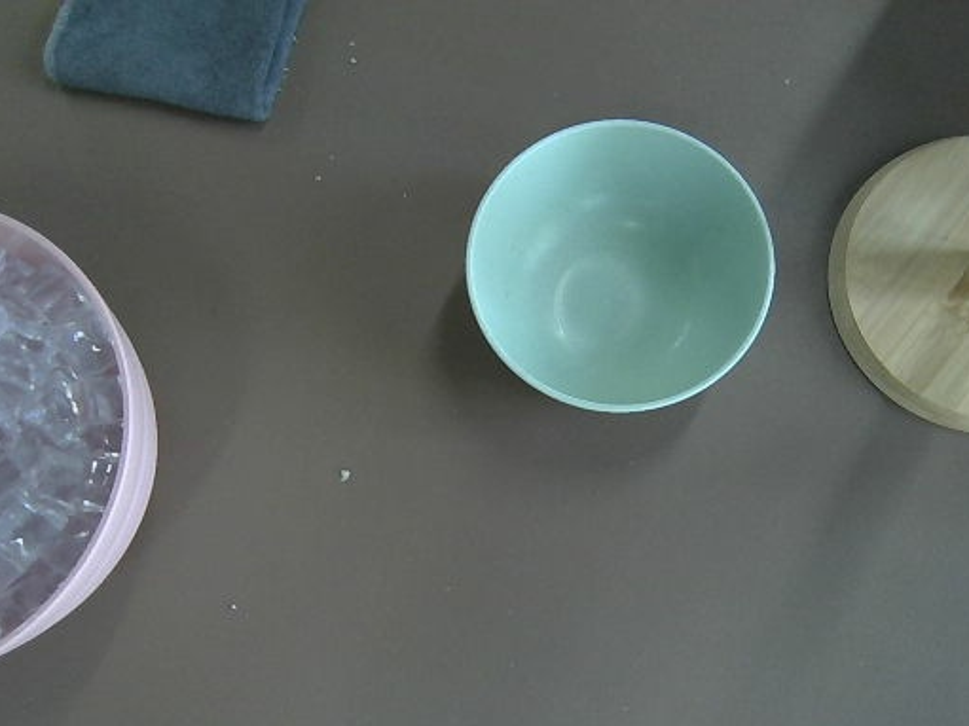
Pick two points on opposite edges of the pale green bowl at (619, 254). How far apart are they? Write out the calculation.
True size: about 13.3 cm
Edges: (467, 265), (772, 265)
Apparent size = 772 - 467 = 305 px
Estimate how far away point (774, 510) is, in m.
0.42
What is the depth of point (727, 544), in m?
0.42
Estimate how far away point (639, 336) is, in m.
0.42
